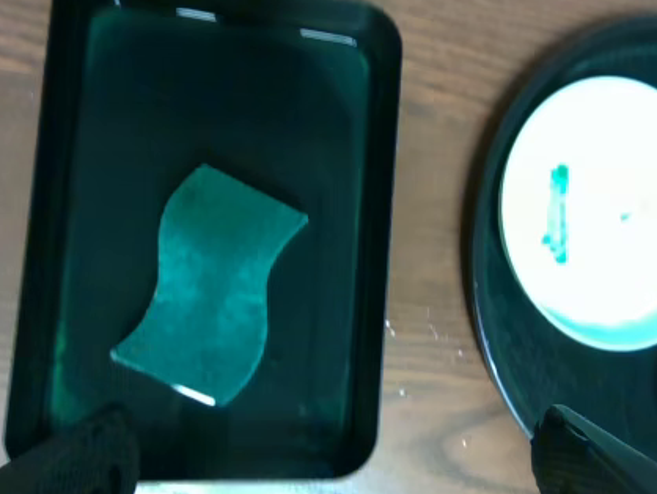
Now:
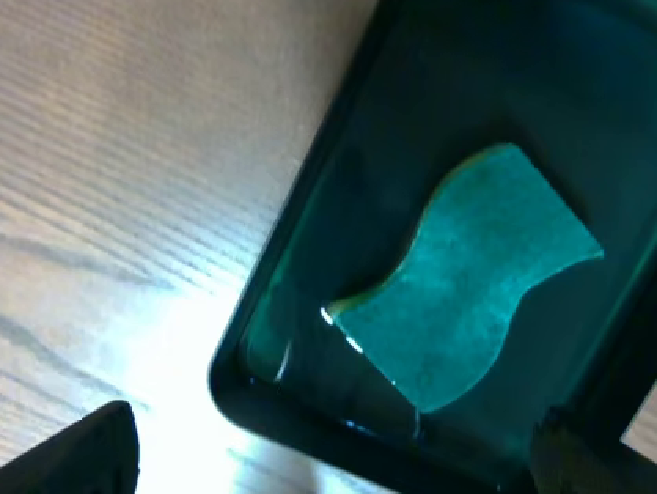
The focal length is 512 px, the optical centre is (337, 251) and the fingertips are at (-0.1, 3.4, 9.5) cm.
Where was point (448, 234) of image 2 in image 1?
[181, 250]
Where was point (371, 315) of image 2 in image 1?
[143, 339]
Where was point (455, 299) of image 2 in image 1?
[207, 300]
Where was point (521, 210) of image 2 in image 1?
[230, 211]
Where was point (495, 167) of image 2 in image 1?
[196, 186]
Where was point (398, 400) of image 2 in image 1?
[197, 404]
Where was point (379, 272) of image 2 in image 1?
[146, 306]
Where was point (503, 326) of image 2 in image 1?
[260, 306]
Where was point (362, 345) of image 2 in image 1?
[146, 367]
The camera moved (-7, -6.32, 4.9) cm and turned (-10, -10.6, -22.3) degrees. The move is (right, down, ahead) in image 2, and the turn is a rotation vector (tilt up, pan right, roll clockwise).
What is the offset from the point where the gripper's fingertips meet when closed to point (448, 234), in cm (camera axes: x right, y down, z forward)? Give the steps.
Match in image 1: (181, 250)
Lens distortion: small
With the camera's turn undone = (181, 250) rotated by (10, 10.6, 22.3) degrees = (304, 123)
Shift in x = 304 − 448 = -144 px
Pixels from centre = 304 − 337 = -33 px
Depth = (focal length × move right − pixels from centre × move ahead) ÷ shift = (512 × (-7) − (-33) × 4.9) ÷ (-144) = (-3584 − (-161.7)) ÷ (-144) = -3422.3 ÷ (-144) = 23.8 cm
Right of the camera = (x − centre x) × depth ÷ focal length = (448 − 337) × 23.8 ÷ 512 = 5.2 cm
Down from the camera = (y − centre y) × depth ÷ focal length = (234 − 251) × 23.8 ÷ 512 = -0.8 cm
Offset = (right, down, depth) − fingertips = (5.2, -0.8, 23.8) − (-0.1, 3.4, 9.5) = (5.3, -4.2, 14.3) cm
Between the fingers? no
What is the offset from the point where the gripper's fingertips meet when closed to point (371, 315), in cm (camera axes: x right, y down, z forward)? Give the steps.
Match in image 1: (143, 339)
Lens distortion: small
With the camera's turn undone = (143, 339) rotated by (10, 10.6, 22.3) degrees = (243, 191)
Shift in x = 243 − 371 = -128 px
Pixels from centre = 243 − 337 = -94 px
Depth = (focal length × move right − pixels from centre × move ahead) ÷ shift = (512 × (-7) − (-94) × 4.9) ÷ (-128) = (-3584 − (-460.6)) ÷ (-128) = -3123.4 ÷ (-128) = 24.4 cm
Right of the camera = (x − centre x) × depth ÷ focal length = (371 − 337) × 24.4 ÷ 512 = 1.6 cm
Down from the camera = (y − centre y) × depth ÷ focal length = (315 − 251) × 24.4 ÷ 512 = 3.0 cm
Offset = (right, down, depth) − fingertips = (1.6, 3.0, 24.4) − (-0.1, 3.4, 9.5) = (1.7, -0.4, 14.9) cm
Between the fingers? no
